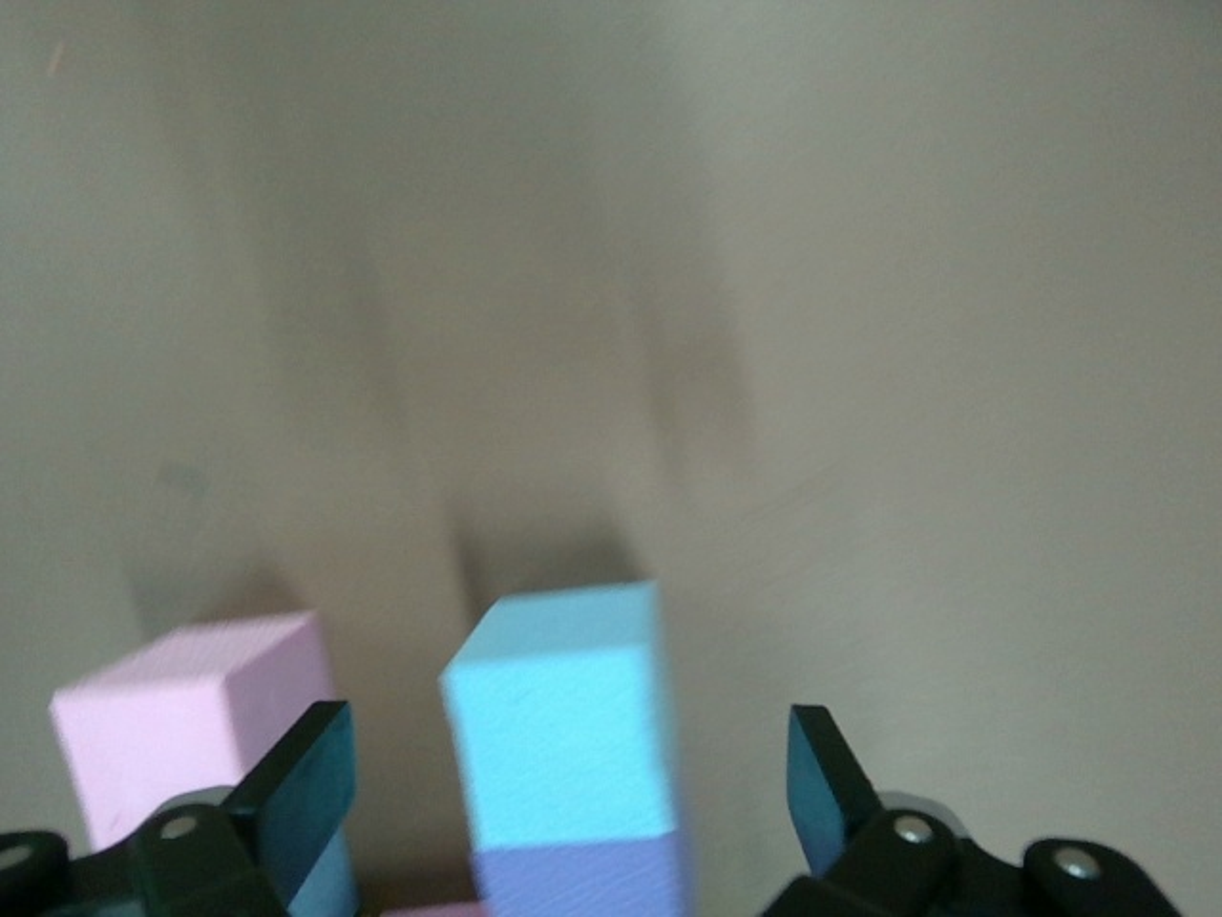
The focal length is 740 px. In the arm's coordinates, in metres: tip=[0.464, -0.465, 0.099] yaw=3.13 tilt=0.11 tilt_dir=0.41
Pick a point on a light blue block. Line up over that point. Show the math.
Light blue block: pixel (558, 692)
Spot straight below the gripper: (592, 675)
Error right in the image ≈ -0.009 m
Error up in the image ≈ -0.005 m
Image right, in the arm's axes = (cos(yaw), sin(yaw)) = (cos(3.13), sin(3.13)) = (-1.000, 0.012)
Image up, in the arm's axes = (-sin(yaw), cos(yaw)) = (-0.012, -1.000)
Move = error right × image right + error up × image up = -0.009 × (-1.000, 0.012) + (-0.005) × (-0.012, -1.000) = (0.009, 0.005) m
Target = tip + move = (0.464, -0.465) + (0.009, 0.005) = (0.473, -0.460) m
Distance to move = √(0.009² + 0.005²) = 0.010 m
Already lined up (within 0.02 m)? 0.010 < 0.02, so yes
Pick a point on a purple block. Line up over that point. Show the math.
Purple block: pixel (621, 877)
Spot straight below the gripper: (592, 675)
Error right in the image ≈ 0.007 m
Error up in the image ≈ -0.065 m
Image right, in the arm's axes = (cos(yaw), sin(yaw)) = (cos(3.13), sin(3.13)) = (-1.000, 0.012)
Image up, in the arm's axes = (-sin(yaw), cos(yaw)) = (-0.012, -1.000)
Move = error right × image right + error up × image up = 0.007 × (-1.000, 0.012) + (-0.065) × (-0.012, -1.000) = (-0.006, 0.065) m
Target = tip + move = (0.464, -0.465) + (-0.006, 0.065) = (0.458, -0.400) m
Distance to move = √((-0.006)² + 0.065²) = 0.065 m
Already lined up (within 0.02 m)? 0.065 ≥ 0.02, so no
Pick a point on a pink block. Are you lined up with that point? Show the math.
Pink block: pixel (180, 717)
Spot straight below the gripper: (592, 675)
Error right in the image ≈ -0.133 m
Error up in the image ≈ -0.023 m
Image right, in the arm's axes = (cos(yaw), sin(yaw)) = (cos(3.13), sin(3.13)) = (-1.000, 0.012)
Image up, in the arm's axes = (-sin(yaw), cos(yaw)) = (-0.012, -1.000)
Move = error right × image right + error up × image up = -0.133 × (-1.000, 0.012) + (-0.023) × (-0.012, -1.000) = (0.133, 0.021) m
Target = tip + move = (0.464, -0.465) + (0.133, 0.021) = (0.597, -0.444) m
Distance to move = √(0.133² + 0.021²) = 0.135 m
Lined up (within 0.02 m)? 0.135 ≥ 0.02, so no
